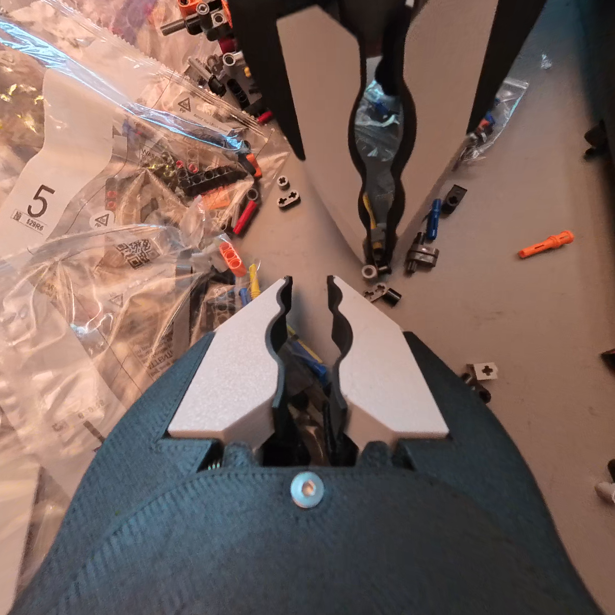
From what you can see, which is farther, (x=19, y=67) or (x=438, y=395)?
(x=19, y=67)

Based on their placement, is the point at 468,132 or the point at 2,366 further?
the point at 2,366

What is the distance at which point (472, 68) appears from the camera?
0.082 m

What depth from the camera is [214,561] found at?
41 millimetres

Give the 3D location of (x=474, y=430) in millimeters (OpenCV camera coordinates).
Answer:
(40, 29, 63)

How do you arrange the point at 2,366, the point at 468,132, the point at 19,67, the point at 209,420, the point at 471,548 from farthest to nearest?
the point at 19,67
the point at 2,366
the point at 468,132
the point at 209,420
the point at 471,548

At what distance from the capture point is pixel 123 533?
0.044 m

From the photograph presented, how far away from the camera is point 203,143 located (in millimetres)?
166

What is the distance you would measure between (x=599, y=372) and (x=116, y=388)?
0.246m

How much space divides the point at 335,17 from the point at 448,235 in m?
0.114

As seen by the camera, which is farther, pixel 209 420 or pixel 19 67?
pixel 19 67

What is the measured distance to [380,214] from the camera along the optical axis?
6.27 inches

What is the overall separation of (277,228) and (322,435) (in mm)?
126

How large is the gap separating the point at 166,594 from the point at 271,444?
0.102 meters

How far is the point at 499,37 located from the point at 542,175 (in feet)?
0.353

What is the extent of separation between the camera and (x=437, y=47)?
0.264 feet

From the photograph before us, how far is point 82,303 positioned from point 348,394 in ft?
0.462

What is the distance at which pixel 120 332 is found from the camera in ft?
0.461

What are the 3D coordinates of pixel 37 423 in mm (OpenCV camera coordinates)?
(-128, 55, 126)

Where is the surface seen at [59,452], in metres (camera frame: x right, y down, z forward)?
(-0.124, 0.073, 0.134)

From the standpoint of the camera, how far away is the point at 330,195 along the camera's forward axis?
116 mm

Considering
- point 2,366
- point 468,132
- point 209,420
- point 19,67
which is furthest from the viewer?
point 19,67

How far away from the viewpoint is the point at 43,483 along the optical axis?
162mm
